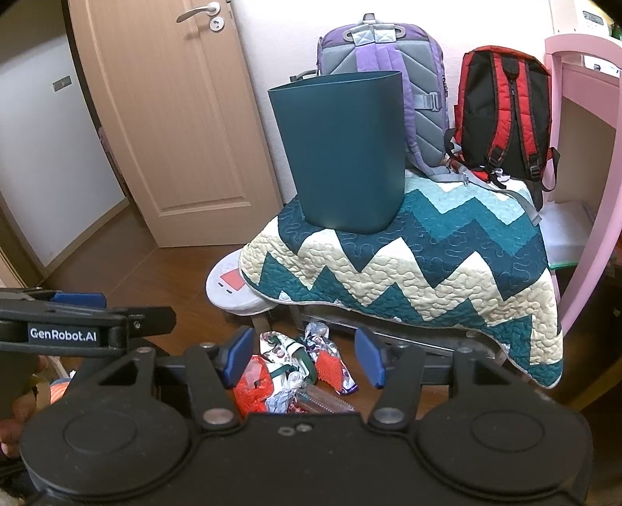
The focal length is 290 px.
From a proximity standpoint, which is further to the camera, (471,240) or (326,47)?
(326,47)

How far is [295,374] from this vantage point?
72.6 centimetres

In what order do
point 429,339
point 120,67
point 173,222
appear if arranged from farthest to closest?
point 173,222, point 120,67, point 429,339

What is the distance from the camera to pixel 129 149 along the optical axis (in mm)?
1062

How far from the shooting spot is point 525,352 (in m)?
0.446

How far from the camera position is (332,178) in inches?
19.65

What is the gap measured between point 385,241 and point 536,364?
423 millimetres

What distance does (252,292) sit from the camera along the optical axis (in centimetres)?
81.0

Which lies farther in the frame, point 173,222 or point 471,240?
point 173,222

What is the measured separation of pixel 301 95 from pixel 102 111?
3.776ft

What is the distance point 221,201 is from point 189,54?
2.084 ft

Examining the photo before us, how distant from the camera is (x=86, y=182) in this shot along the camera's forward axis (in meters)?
1.842

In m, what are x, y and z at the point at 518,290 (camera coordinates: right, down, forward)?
(0.373, 0.045, 0.410)

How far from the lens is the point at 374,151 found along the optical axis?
437 mm

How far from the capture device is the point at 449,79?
2.050 feet

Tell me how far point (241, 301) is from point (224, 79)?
74.0cm

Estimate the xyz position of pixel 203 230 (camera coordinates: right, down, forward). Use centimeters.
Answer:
(-49.3, -16.3, 131.2)

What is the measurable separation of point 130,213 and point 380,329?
7.440 feet

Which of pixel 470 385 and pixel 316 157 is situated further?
pixel 316 157

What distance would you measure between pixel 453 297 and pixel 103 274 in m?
1.809

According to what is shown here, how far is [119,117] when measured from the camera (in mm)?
954

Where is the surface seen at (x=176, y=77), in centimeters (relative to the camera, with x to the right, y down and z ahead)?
(-47.9, -68.8, 82.1)

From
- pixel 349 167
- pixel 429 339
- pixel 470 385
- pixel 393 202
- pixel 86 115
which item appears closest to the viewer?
pixel 470 385
